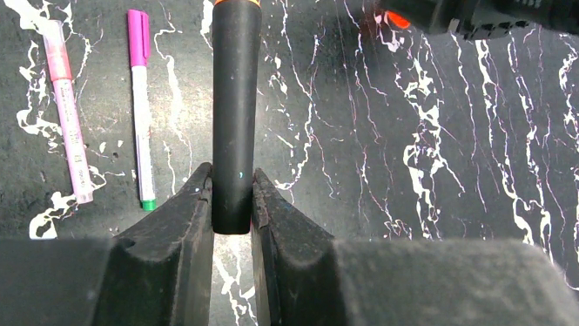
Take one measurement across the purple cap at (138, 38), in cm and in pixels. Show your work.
True span ≈ 3.8 cm
Opposite edges: (138, 10), (139, 64)
Span in the image = √((139 − 138)² + (64 − 10)²) = 54 px
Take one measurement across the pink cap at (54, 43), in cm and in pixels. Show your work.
True span ≈ 4.0 cm
Opposite edges: (51, 20), (61, 78)
Span in the image = √((61 − 51)² + (78 − 20)²) = 59 px
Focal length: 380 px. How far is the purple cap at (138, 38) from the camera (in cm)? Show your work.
Depth = focal length × true span / span in the image = 380 × 3.8 / 54 = 26.7 cm
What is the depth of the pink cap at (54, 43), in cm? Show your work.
Depth = focal length × true span / span in the image = 380 × 4.0 / 59 = 25.8 cm
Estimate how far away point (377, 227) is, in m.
0.34
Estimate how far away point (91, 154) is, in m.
0.25
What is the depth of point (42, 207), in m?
0.24
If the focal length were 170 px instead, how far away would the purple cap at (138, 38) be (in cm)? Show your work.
Depth = focal length × true span / span in the image = 170 × 3.8 / 54 = 12.0 cm
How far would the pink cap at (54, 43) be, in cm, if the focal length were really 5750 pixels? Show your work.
Depth = focal length × true span / span in the image = 5750 × 4.0 / 59 = 389.8 cm
